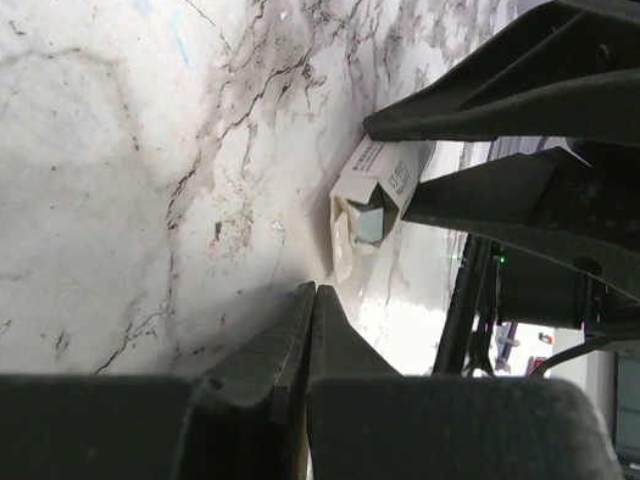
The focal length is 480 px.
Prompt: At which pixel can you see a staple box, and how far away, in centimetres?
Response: <378, 187>, 16.1 cm

